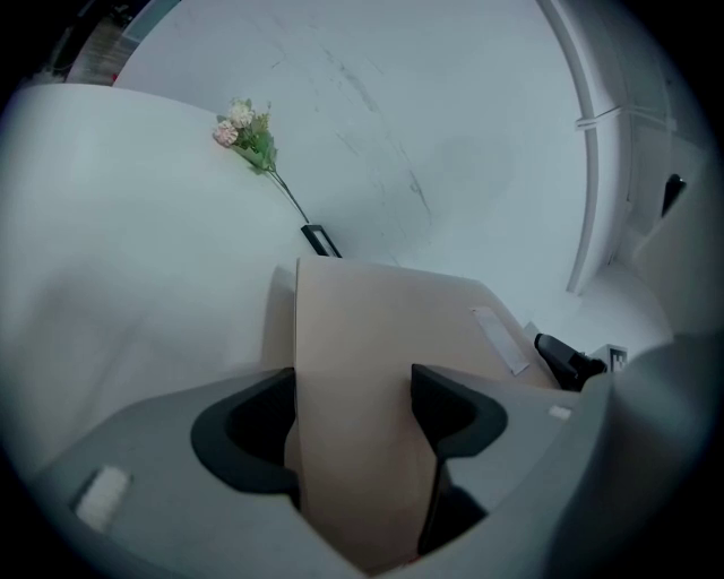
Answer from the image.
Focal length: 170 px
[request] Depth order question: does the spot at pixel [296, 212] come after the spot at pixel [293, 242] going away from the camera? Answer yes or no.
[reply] yes
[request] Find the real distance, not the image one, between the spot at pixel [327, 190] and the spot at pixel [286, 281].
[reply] 11.5 in
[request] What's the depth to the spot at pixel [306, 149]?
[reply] Looks like 12.7 in.
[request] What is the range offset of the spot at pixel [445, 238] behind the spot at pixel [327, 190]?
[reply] Around 4.7 in, I think.
